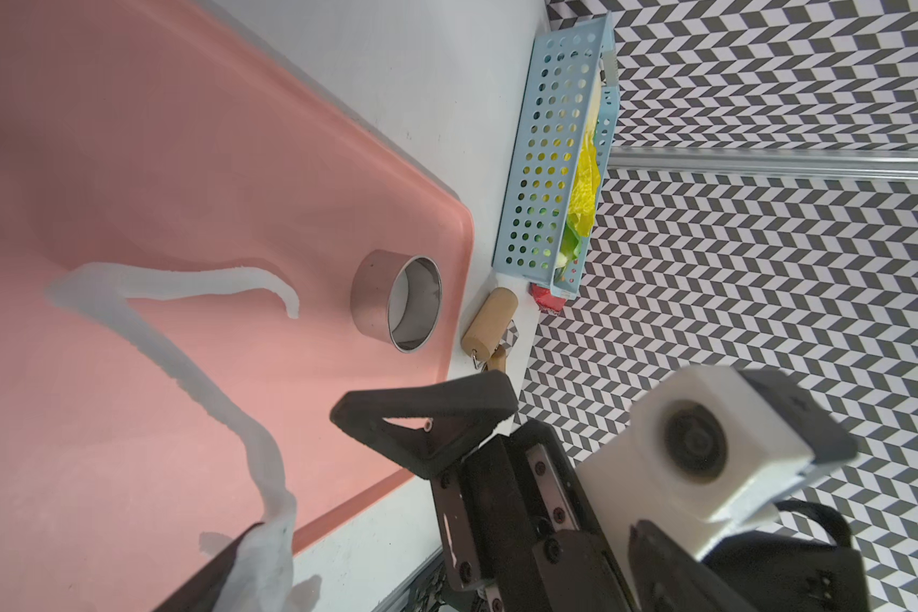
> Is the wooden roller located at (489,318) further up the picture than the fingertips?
yes
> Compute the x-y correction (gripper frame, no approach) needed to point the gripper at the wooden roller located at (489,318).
8.7 centimeters to the right, 12.8 centimeters down
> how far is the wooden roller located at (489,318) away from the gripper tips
39.2 centimeters
